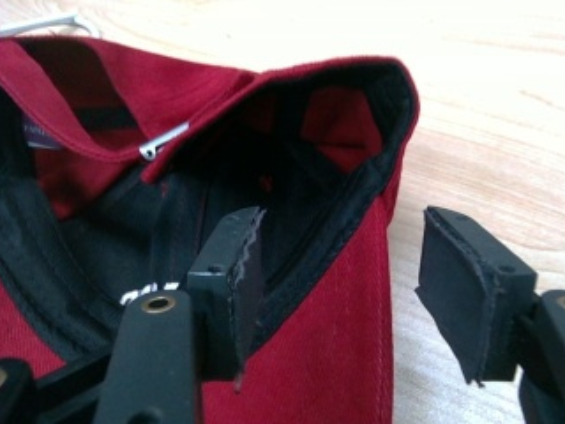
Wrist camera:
How far away from the viewer does pixel [293, 41] sit (centimeters)? Round it.

27

Tell me which of pixel [295, 32] and pixel [431, 129] is more distant from the lens.

pixel [295, 32]

Please tell me the depth of pixel [172, 90] as seen from the camera. Measure in centimeters. Round it.

21

How far are pixel [295, 32] and pixel [285, 112] from each other (centimeters)? Round it.

12

